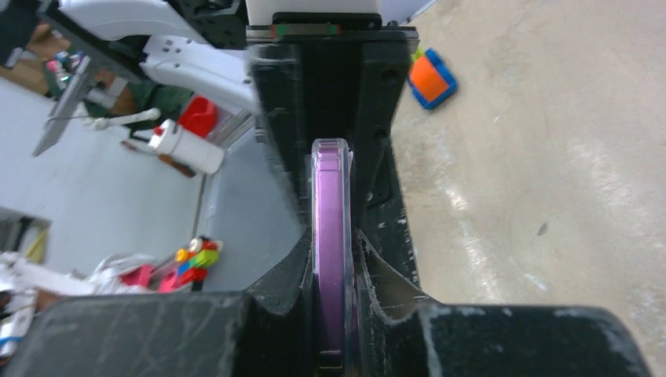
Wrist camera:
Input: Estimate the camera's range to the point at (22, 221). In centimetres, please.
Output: Approximately 197.2 centimetres
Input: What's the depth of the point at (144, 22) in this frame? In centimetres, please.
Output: Approximately 33.1 centimetres
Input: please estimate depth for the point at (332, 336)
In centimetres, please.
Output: Approximately 9.4 centimetres
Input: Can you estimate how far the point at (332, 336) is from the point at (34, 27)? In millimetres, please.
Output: Approximately 1186 millimetres
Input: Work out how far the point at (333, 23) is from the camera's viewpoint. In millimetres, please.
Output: Approximately 152 millimetres
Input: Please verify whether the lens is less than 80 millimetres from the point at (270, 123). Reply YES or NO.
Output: NO
